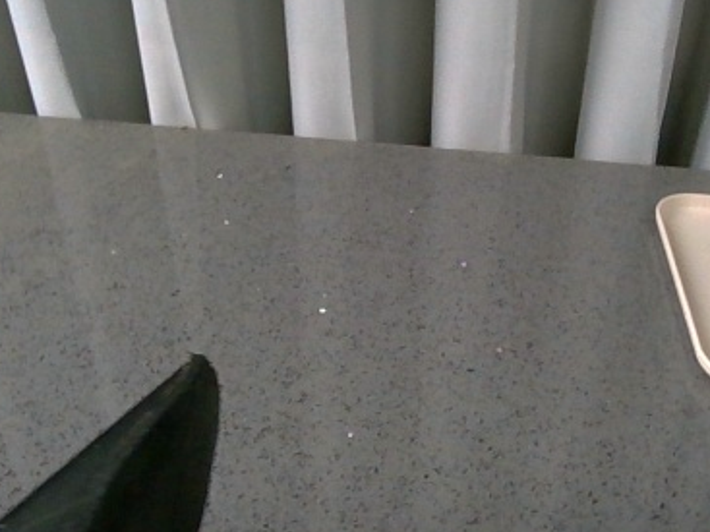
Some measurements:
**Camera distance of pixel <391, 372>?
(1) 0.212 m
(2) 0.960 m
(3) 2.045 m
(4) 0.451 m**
4

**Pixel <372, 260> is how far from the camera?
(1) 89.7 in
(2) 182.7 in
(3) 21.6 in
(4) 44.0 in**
3

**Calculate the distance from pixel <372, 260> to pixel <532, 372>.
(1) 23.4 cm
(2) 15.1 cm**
2

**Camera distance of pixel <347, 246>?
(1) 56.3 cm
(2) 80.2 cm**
1

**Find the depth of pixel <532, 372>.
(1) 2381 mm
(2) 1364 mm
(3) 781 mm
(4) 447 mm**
4

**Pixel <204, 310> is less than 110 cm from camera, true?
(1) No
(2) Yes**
2

